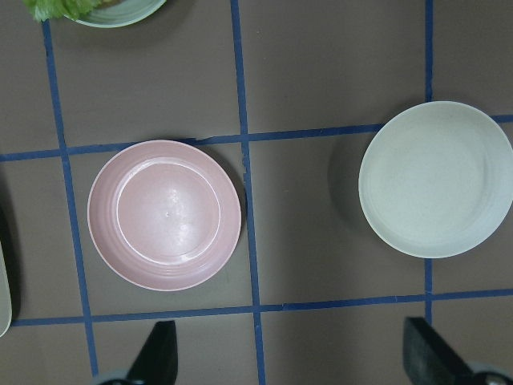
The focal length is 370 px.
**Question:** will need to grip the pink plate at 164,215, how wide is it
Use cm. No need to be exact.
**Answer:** My estimate is 20 cm.

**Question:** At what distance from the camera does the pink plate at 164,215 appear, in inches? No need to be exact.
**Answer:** Roughly 20 in from the viewpoint.

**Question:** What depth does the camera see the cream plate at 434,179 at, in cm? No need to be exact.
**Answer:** Close to 49 cm.

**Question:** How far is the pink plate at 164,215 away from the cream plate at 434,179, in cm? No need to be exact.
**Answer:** The distance is about 36 cm.

